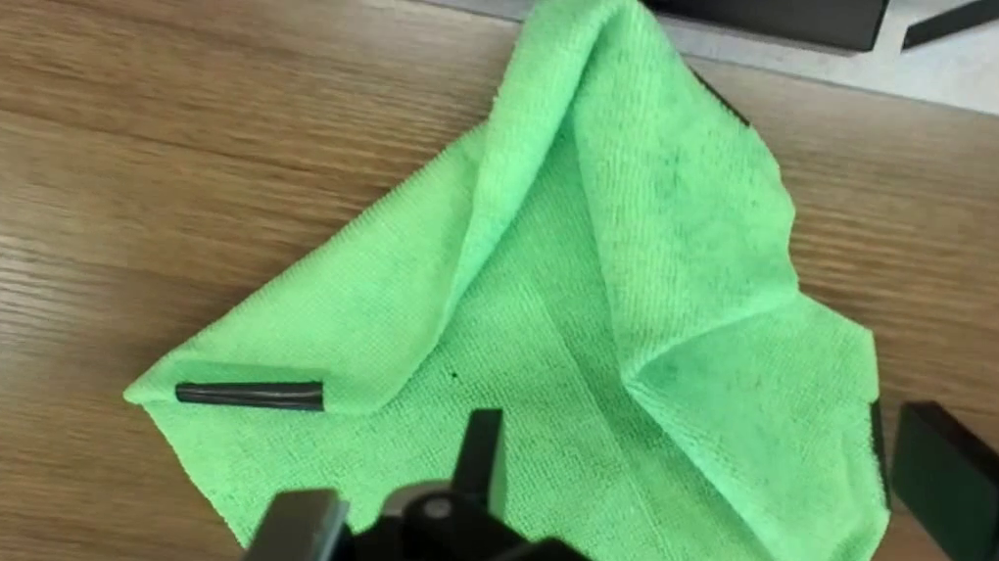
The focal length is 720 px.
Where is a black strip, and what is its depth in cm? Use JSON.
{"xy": [265, 395], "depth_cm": 25.0}
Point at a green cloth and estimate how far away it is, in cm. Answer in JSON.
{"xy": [557, 285], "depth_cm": 25.7}
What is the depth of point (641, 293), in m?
0.226
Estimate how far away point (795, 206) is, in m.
0.256
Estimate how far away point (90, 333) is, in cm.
25.4
